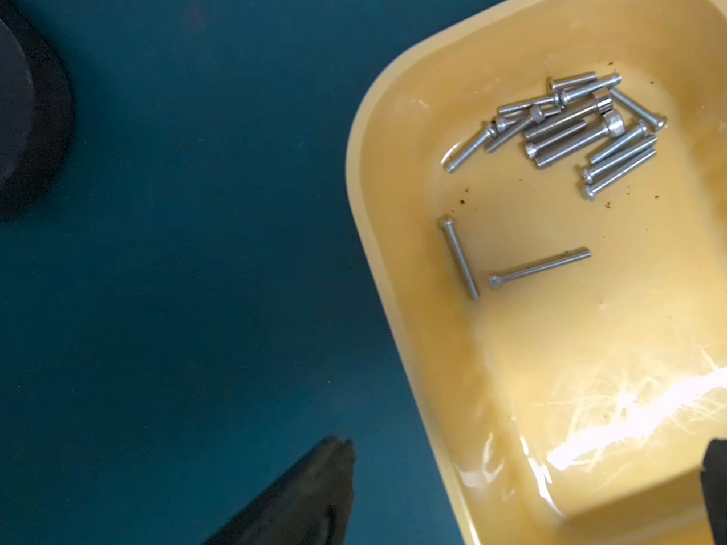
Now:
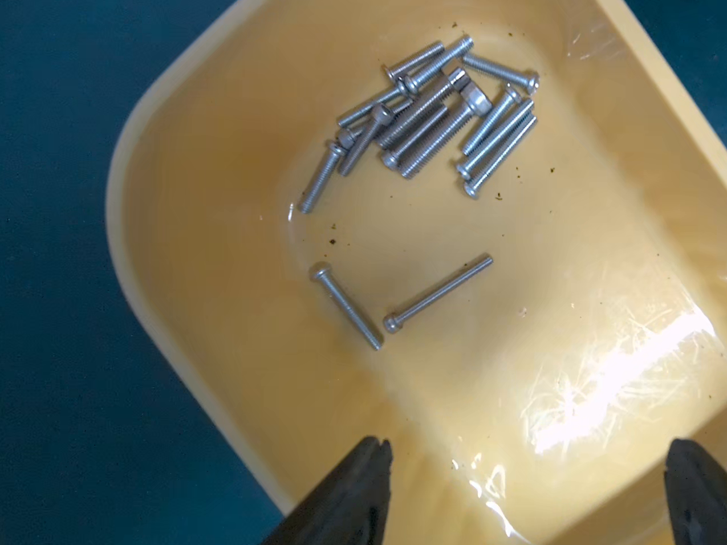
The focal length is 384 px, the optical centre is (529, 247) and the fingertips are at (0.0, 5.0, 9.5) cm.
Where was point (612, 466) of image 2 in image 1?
[645, 462]
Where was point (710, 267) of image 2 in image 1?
out of view
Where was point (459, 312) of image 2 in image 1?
[549, 289]
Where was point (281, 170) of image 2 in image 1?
[442, 133]
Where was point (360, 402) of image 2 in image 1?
[456, 337]
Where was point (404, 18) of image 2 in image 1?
[574, 48]
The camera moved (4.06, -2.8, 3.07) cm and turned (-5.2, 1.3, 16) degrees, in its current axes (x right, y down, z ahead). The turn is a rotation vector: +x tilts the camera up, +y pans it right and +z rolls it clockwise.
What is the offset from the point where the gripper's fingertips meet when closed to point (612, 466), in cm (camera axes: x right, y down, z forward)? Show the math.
In image 1: (645, 462)
Lens distortion: small
Corrected for the turn = (645, 462) rotated by (5.2, -1.3, -16) degrees = (678, 381)
Disparity in y = 381 - 466 = -85 px
Pixels from centre = 381 - 247 = 134 px
Depth = (focal length * move down - pixels from centre * move ahead) / disparity = (384 * (-2.8) - 134 * 3.07) / (-85) = (-1075.2 - 411.38) / (-85) = -1486.58 / (-85) = 17.5 cm
Right of the camera ≈ 3.8 cm
Down from the camera ≈ 9.4 cm
From the fingertips = (right, down, depth) - fingertips = (3.8, 9.4, 17.5) - (0.0, 5.0, 9.5) = (3.8, 4.4, 8.0) cm
Between the fingers? no
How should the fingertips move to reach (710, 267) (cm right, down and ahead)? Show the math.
In image 1: out of view, so can't triangulate
Depth ≈ 15.1 cm
Right of the camera = (x - centre x) * depth / focal length = (710 - 529) * 15.1 / 384 = 7.1 cm
Down from the camera = (y - centre y) * depth / focal length = (267 - 247) * 15.1 / 384 = 0.8 cm
From the fingertips = (right, down, depth) - fingertips = (7.1, 0.8, 15.1) - (0.0, 5.0, 9.5) = (7.1, -4.2, 5.6) cm
Between the fingers? no
